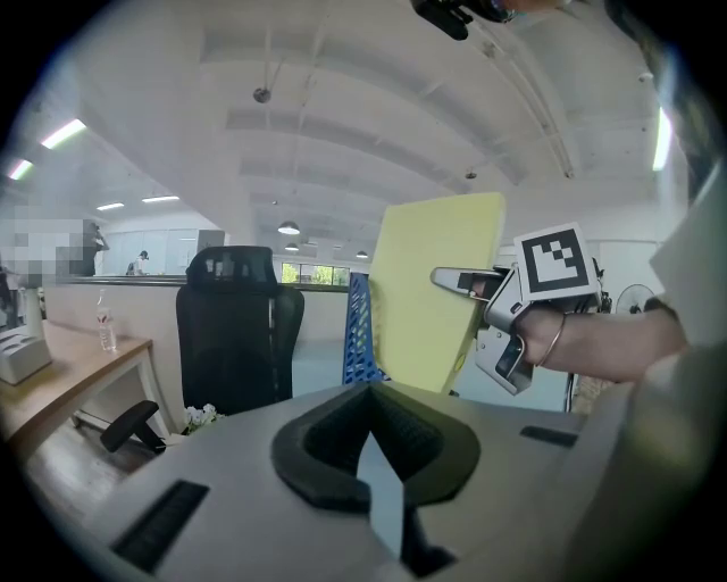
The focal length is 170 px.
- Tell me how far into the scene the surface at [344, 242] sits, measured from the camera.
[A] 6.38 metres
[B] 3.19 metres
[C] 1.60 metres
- A
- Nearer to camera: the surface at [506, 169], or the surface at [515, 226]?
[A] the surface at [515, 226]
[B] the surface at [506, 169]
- B
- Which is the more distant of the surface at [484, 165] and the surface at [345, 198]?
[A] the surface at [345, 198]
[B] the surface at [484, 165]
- A
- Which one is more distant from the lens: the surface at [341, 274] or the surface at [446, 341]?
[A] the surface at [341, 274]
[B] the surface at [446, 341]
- A
